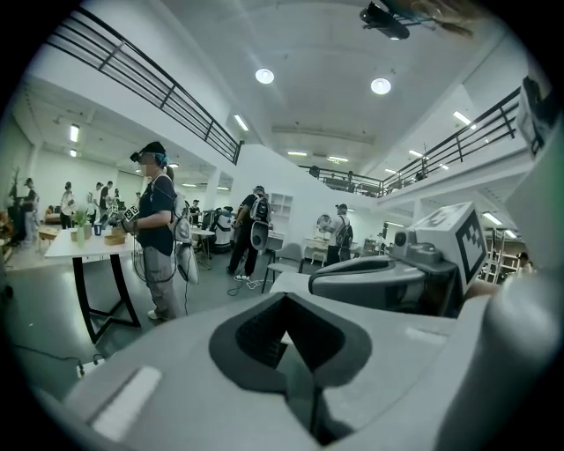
1. Pick the nearer of the spot at (x=252, y=127) and the spot at (x=318, y=195). Reply in plain English.
When the spot at (x=252, y=127) and the spot at (x=318, y=195) are compared by distance to the camera, the closer is the spot at (x=318, y=195).
2. If I'm looking through this camera, how far away is the spot at (x=356, y=215), in meters? No need to be exact. Reply in plain English.
The range from the camera to the spot at (x=356, y=215) is 5.4 m.
3. If I'm looking through this camera, how far away is the spot at (x=322, y=189), in meters? No need to be exact. Reply in plain English.
The image puts the spot at (x=322, y=189) at a depth of 3.8 m.
4. Find the distance between the spot at (x=321, y=132) and the camera. Measure in meters. No need to be exact. Reply in plain English.
Looking through the camera, the spot at (x=321, y=132) is about 5.4 m away.
5. How far is the spot at (x=247, y=173) from where the picture was taken, in meters? No need to be exact. Reply in plain English.
The camera sees the spot at (x=247, y=173) at a depth of 4.2 m.
6. Is the spot at (x=276, y=216) more than 5 m from where the picture was taken? Return a boolean.
False
7. What's the as-the-crow-flies distance from the spot at (x=356, y=215) to the spot at (x=252, y=127), in meters? No need to be exact. Reply in plain English.
As the crow flies, the spot at (x=356, y=215) to the spot at (x=252, y=127) is 5.8 m.
